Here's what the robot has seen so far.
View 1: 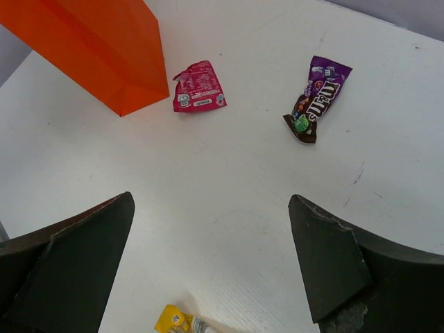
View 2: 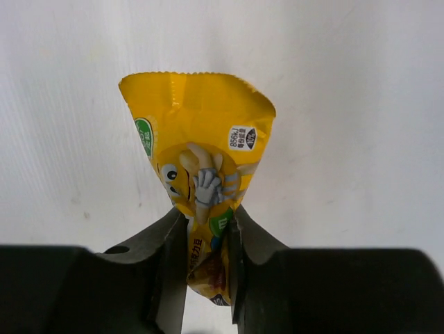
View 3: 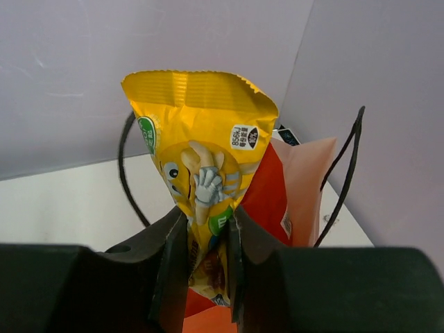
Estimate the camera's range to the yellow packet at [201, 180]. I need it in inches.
About 3.9 inches.

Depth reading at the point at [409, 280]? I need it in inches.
Its depth is about 1.3 inches.

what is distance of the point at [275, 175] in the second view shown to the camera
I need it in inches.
Maybe 8.8 inches.

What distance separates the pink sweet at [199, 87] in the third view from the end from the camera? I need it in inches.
Estimated at 18.7 inches.

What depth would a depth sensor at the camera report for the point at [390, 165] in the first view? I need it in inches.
Close to 13.8 inches.

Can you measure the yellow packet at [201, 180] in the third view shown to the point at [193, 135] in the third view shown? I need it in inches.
I get 0.6 inches.

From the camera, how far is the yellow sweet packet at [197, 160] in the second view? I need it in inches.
Estimated at 3.9 inches.

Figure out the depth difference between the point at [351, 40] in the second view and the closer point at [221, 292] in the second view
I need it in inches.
3.1 inches farther.

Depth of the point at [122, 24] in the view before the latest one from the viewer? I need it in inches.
Somewhere near 7.8 inches.

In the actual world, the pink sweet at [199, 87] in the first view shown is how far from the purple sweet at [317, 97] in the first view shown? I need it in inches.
The distance is about 7.9 inches.

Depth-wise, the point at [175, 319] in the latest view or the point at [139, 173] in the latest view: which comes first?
That's the point at [175, 319] in the latest view.

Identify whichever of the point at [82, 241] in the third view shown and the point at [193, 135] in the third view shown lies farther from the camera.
The point at [82, 241] in the third view shown sits farther back.

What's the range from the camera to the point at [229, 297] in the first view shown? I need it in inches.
Roughly 14.3 inches.

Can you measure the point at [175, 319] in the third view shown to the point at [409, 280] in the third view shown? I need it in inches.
I get 3.5 inches.

